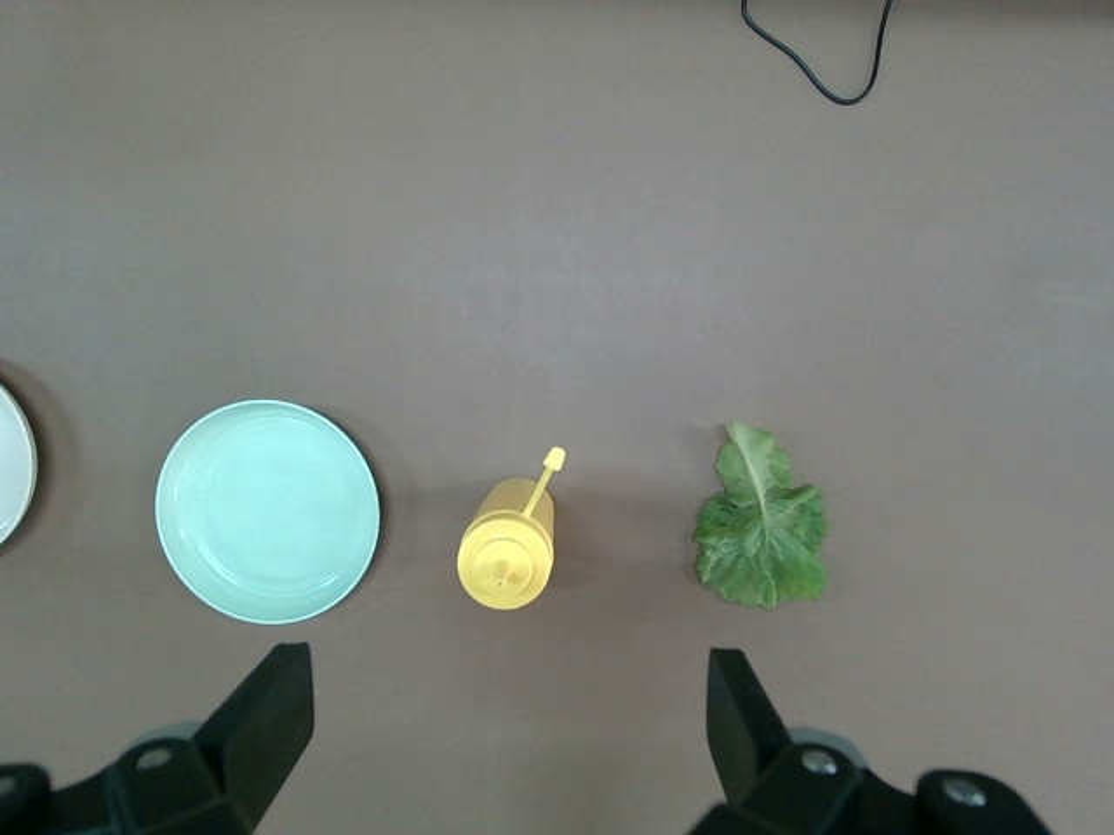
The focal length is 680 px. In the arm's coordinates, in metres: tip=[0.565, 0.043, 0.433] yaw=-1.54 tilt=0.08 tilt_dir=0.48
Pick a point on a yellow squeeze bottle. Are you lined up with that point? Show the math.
Yellow squeeze bottle: pixel (505, 561)
Where the gripper would land: (561, 466)
Error right in the picture ≈ -0.031 m
Error up in the picture ≈ -0.041 m
Picture right, in the arm's axes = (cos(yaw), sin(yaw)) = (cos(-1.54), sin(-1.54)) = (0.031, -1.000)
Picture up, in the arm's axes = (-sin(yaw), cos(yaw)) = (1.000, 0.031)
Move = error right × picture right + error up × picture up = -0.031 × (0.031, -1.000) + (-0.041) × (1.000, 0.031) = (-0.042, 0.030) m
Goal = tip + move = (0.565, 0.043) + (-0.042, 0.030) = (0.523, 0.073) m
Length of the move = √((-0.042)² + 0.030²) = 0.052 m
Lined up (within 0.02 m)? 0.052 ≥ 0.02, so no
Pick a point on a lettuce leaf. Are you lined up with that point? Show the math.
Lettuce leaf: pixel (759, 529)
Where the gripper would land: (561, 466)
Error right in the picture ≈ 0.169 m
Error up in the picture ≈ -0.053 m
Picture right, in the arm's axes = (cos(yaw), sin(yaw)) = (cos(-1.54), sin(-1.54)) = (0.031, -1.000)
Picture up, in the arm's axes = (-sin(yaw), cos(yaw)) = (1.000, 0.031)
Move = error right × picture right + error up × picture up = 0.169 × (0.031, -1.000) + (-0.053) × (1.000, 0.031) = (-0.048, -0.171) m
Goal = tip + move = (0.565, 0.043) + (-0.048, -0.171) = (0.517, -0.128) m
Length of the move = √((-0.048)² + (-0.171)²) = 0.178 m
Lined up (within 0.02 m)? 0.178 ≥ 0.02, so no
